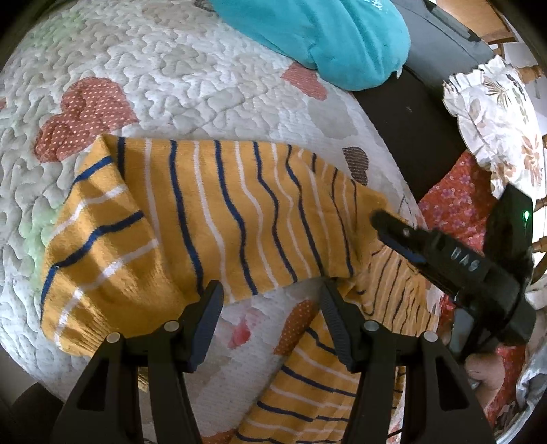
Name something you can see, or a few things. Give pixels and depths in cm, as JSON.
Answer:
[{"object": "white quilt", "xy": [191, 85], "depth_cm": 16.4}, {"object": "striped sweater", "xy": [219, 219], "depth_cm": 15.5}]

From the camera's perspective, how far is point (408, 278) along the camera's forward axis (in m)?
0.329

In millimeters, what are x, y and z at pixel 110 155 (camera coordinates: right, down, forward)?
(-100, -46, 97)

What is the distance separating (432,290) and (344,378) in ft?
1.647

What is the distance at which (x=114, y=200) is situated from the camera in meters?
0.099

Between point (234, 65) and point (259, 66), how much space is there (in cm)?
4.4

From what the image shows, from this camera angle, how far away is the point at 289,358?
166 mm

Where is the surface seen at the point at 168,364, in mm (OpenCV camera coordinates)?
(-35, 46, 54)

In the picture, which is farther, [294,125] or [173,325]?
[294,125]

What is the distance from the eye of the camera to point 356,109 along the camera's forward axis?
0.365 meters

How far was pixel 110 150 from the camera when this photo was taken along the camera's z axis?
100mm

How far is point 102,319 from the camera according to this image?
7.3 centimetres

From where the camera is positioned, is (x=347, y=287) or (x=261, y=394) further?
(x=347, y=287)

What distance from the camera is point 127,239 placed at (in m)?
0.099

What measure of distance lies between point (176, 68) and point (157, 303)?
21.8 cm

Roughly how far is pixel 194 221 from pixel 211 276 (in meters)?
0.041

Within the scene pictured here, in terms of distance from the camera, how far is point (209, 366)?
132 millimetres

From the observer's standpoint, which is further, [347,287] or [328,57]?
[328,57]
